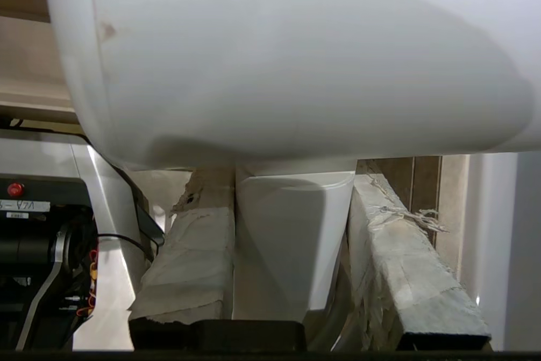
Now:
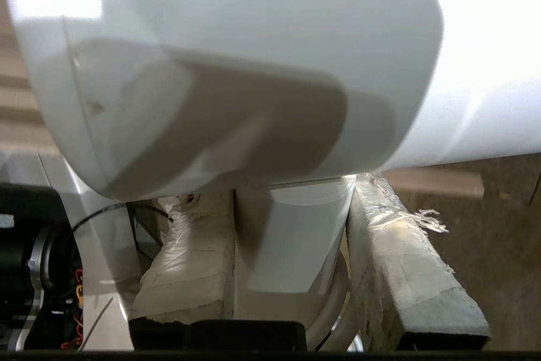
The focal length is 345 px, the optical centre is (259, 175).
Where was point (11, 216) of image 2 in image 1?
[48, 203]
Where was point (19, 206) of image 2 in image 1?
[55, 194]
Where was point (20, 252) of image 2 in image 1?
[50, 238]
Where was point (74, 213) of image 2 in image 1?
[97, 199]
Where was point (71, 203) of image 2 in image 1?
[96, 191]
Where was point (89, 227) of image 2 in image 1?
[107, 210]
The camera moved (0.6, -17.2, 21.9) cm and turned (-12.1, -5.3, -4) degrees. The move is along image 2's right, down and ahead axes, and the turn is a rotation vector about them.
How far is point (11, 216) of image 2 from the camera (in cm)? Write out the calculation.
In image 1: (48, 203)
Lens distortion: small
With the camera's turn undone = (48, 203) rotated by (12.1, 5.3, 4) degrees = (89, 117)
Parallax in y = 117 - 216 = -99 px
Pixels from centre = 117 - 175 = -58 px
Depth = (focal length · move down - pixels from centre · move ahead) / parallax = (345 · (-17.2) - (-58) · 21.9) / (-99) = (-5934 - (-1270.2)) / (-99) = -4663.8 / (-99) = 47.1 cm
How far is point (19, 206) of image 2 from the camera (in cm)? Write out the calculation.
In image 1: (55, 194)
Lens distortion: small
With the camera's turn undone = (55, 194) rotated by (12.1, 5.3, 4) degrees = (95, 109)
Parallax in y = 109 - 206 = -97 px
Pixels from centre = 109 - 175 = -66 px
Depth = (focal length · move down - pixels from centre · move ahead) / parallax = (345 · (-17.2) - (-66) · 21.9) / (-97) = (-5934 - (-1445.4)) / (-97) = -4488.6 / (-97) = 46.3 cm
